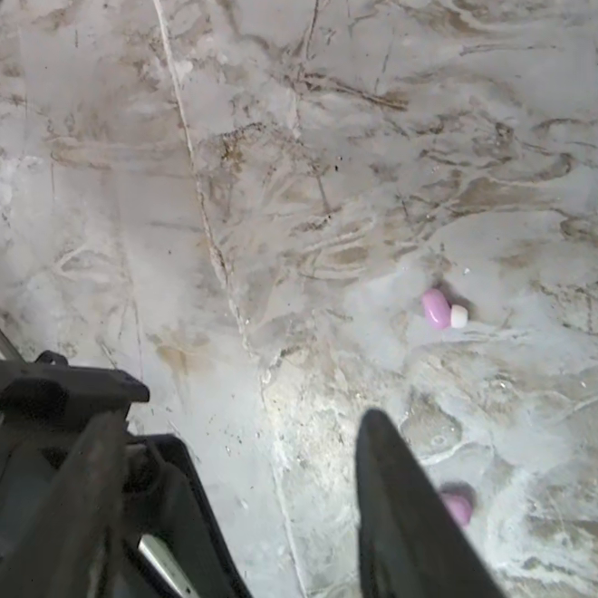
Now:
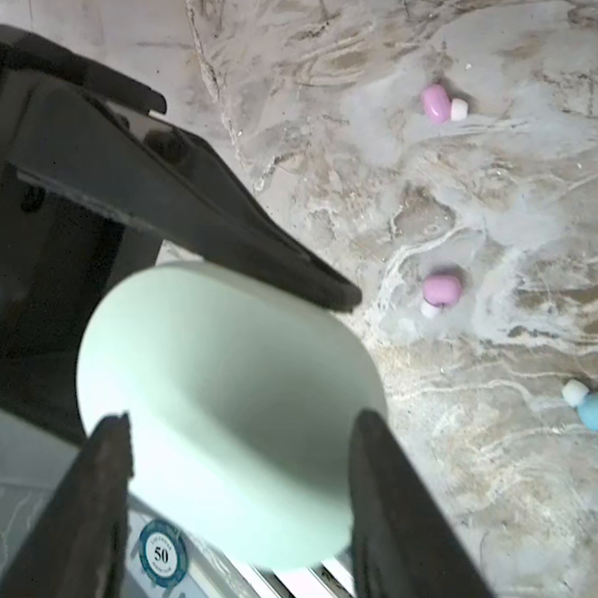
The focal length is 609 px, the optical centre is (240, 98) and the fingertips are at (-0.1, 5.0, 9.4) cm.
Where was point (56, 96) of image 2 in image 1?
[28, 460]
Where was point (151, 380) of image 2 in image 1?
out of view
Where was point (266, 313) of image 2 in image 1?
out of view
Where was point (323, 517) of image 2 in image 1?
out of view
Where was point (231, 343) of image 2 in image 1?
out of view
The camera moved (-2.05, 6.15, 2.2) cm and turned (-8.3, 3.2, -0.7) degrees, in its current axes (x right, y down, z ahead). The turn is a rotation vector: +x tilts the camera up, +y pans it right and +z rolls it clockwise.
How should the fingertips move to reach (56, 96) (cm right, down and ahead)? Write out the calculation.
Same point in image 1: (28, 460)
Lens distortion: small, but non-square pixels can throw off triangulation
Depth ≈ 14.9 cm
Right of the camera = (x − centre x) × depth ÷ focal length = (56 − 240) × 14.9 ÷ 609 = -4.5 cm
Down from the camera = (y − centre y) × depth ÷ focal length = (96 − 98) × 14.9 ÷ 609 = 0.0 cm
Offset = (right, down, depth) − fingertips = (-4.5, 0.0, 14.9) − (-0.1, 5.0, 9.4) = (-4.4, -5.0, 5.5) cm
Would closing now pinch that exact spot? no
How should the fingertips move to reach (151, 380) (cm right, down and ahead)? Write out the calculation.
Same point in image 1: out of view, so can't triangulate
Depth ≈ 11.6 cm
Right of the camera ≈ -1.7 cm
Down from the camera ≈ 5.0 cm
Offset = (right, down, depth) − fingertips = (-1.7, 5.0, 11.6) − (-0.1, 5.0, 9.4) = (-1.6, 0.0, 2.2) cm
Would closing now pinch that exact spot? no
